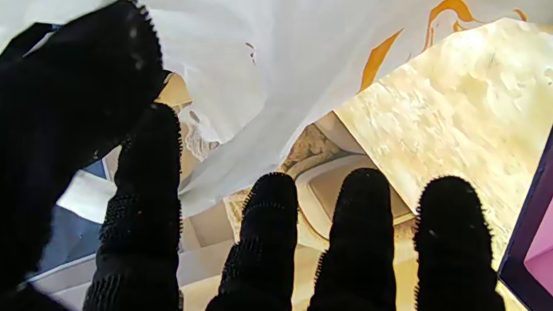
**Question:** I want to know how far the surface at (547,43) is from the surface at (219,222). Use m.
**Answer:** 0.376 meters

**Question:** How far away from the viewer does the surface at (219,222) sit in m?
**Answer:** 0.531 meters

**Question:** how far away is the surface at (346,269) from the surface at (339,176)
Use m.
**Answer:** 0.459 meters

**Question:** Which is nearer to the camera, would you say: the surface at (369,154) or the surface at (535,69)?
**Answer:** The surface at (535,69)

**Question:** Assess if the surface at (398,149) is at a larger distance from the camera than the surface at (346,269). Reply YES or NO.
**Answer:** YES

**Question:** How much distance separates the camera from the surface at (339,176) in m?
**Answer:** 0.589 meters

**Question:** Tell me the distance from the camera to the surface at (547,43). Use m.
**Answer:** 0.264 meters

